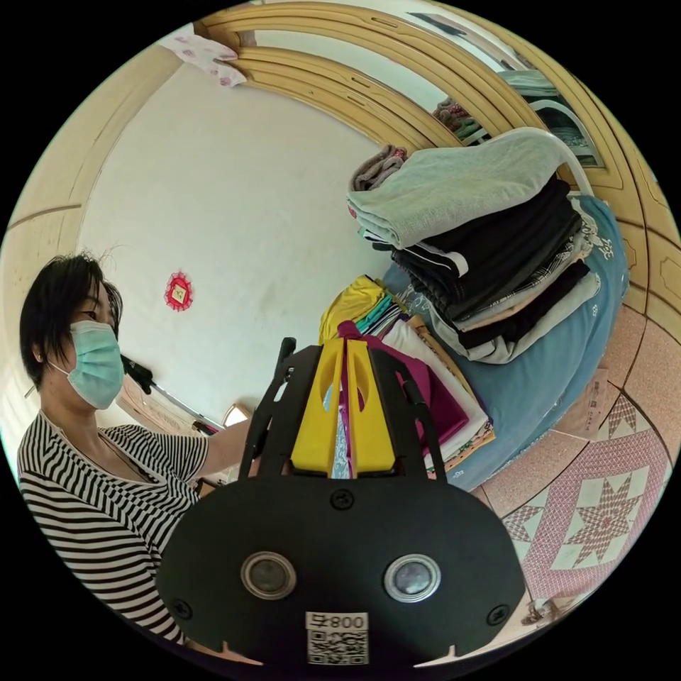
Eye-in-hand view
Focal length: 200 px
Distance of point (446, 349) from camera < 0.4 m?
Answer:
no
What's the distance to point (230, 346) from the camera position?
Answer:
1.61 m
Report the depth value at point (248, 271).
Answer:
1.35 m
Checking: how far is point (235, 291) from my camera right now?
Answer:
1.40 m
